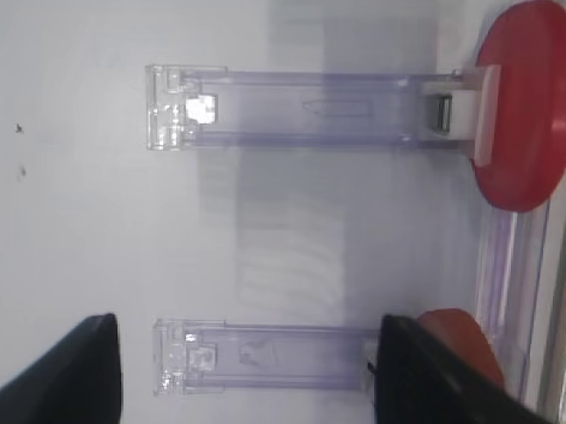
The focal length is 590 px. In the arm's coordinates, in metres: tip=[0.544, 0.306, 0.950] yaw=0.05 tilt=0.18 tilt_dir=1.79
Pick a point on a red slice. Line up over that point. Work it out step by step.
Red slice: pixel (529, 103)
Going straight down, the gripper lands at: (255, 193)
Error right in the picture ≈ 0.096 m
Error up in the picture ≈ 0.044 m
Picture right, in the arm's axes = (cos(yaw), sin(yaw)) = (cos(0.05), sin(0.05)) = (0.999, 0.050)
Picture up, in the arm's axes = (-sin(yaw), cos(yaw)) = (-0.050, 0.999)
Move = error right · picture right + error up · picture up = 0.096 · (0.999, 0.050) + 0.044 · (-0.050, 0.999) = (0.094, 0.049) m
Goal = tip + move = (0.544, 0.306) + (0.094, 0.049) = (0.638, 0.355) m
Distance to move = √(0.094² + 0.049²) = 0.106 m
Lined up to begin with (within 0.02 m)? 0.106 ≥ 0.02, so no
